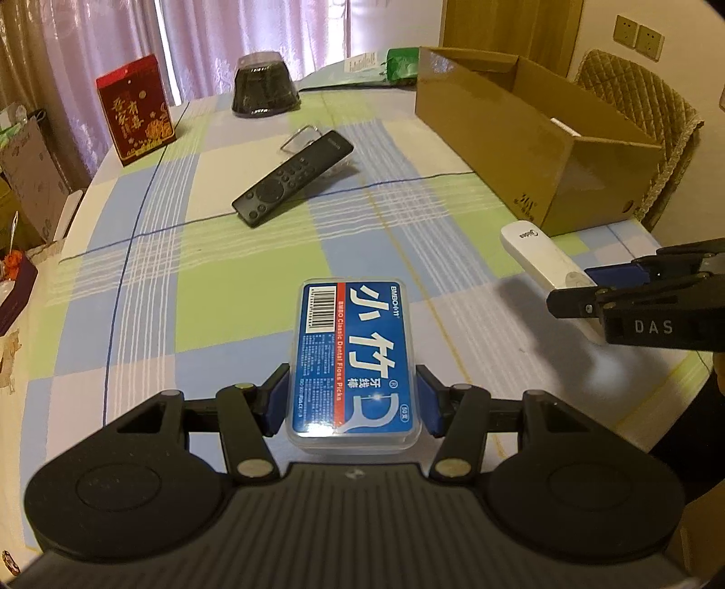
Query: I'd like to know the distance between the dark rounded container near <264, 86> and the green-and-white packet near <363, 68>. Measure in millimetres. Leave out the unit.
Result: 225
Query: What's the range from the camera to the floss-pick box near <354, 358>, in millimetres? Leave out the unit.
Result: 137
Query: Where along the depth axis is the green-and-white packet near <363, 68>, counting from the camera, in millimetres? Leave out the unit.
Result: 589
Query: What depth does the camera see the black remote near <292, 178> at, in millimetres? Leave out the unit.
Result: 355
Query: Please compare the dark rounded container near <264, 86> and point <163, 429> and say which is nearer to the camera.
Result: point <163, 429>
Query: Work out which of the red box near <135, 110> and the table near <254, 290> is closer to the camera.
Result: table
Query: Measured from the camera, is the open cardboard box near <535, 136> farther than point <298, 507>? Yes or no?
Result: yes
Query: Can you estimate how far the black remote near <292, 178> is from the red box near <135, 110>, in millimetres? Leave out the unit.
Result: 320
